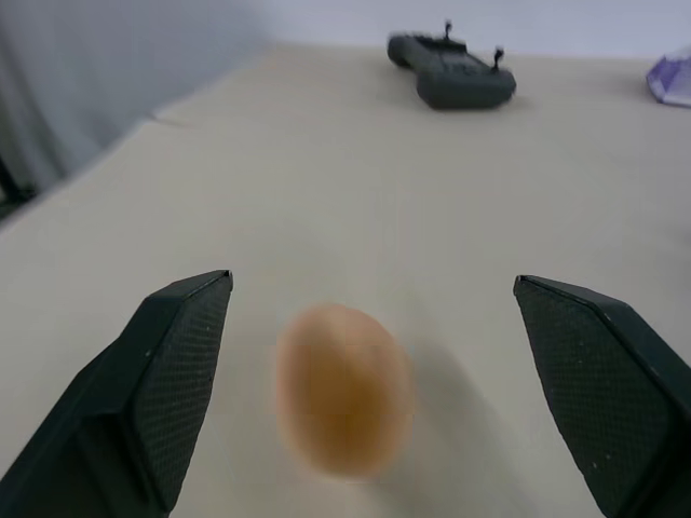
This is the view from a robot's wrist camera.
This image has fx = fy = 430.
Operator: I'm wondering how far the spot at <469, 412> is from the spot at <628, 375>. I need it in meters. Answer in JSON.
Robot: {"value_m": 0.075}
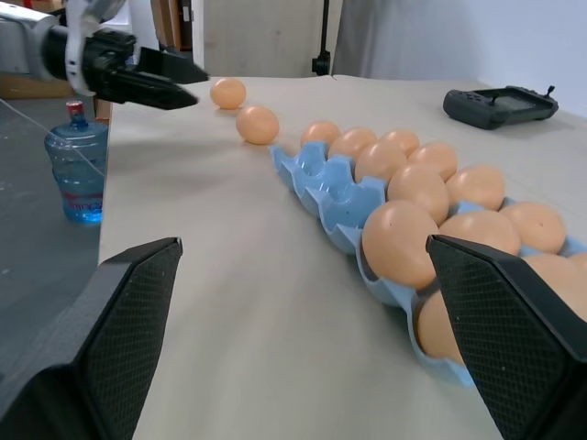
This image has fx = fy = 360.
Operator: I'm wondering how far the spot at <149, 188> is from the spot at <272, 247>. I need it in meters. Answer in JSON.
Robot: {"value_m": 0.126}
